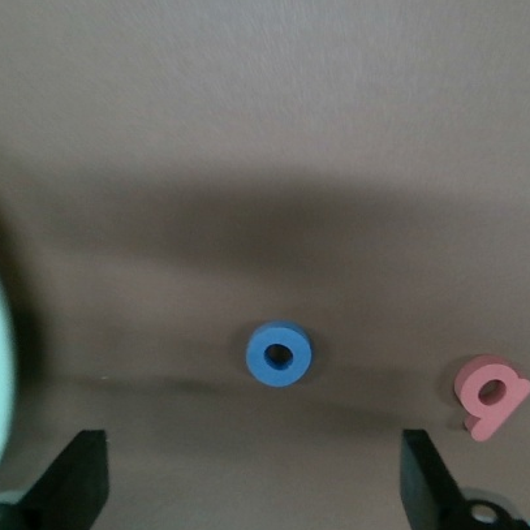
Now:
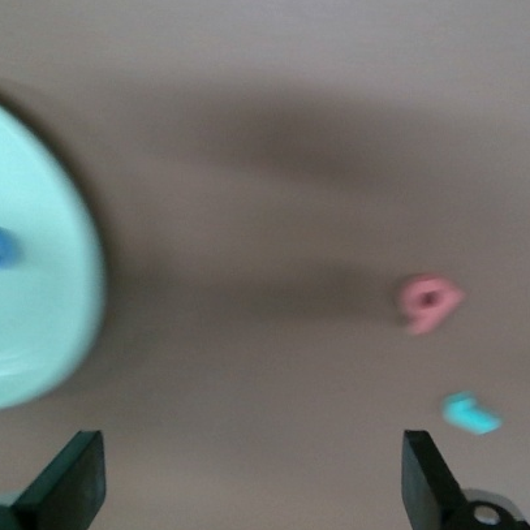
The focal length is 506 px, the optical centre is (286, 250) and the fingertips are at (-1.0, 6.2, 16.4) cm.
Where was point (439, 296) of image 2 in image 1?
[503, 386]
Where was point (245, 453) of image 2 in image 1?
out of view
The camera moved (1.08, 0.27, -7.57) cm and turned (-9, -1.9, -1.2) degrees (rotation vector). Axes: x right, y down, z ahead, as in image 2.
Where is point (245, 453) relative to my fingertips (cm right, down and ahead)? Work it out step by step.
In image 1: out of view, so can't triangulate
Depth ≈ 33.3 cm
Right of the camera = (x - centre x) * depth / focal length = (245 - 286) * 33.3 / 506 = -2.7 cm
Down from the camera = (y - centre y) * depth / focal length = (453 - 250) * 33.3 / 506 = 13.4 cm
Offset = (right, down, depth) - fingertips = (-2.7, 13.4, 33.3) - (-1.0, 6.2, 16.4) = (-1.7, 7.2, 16.9) cm
If I closed now, would that point be between the fingertips? no
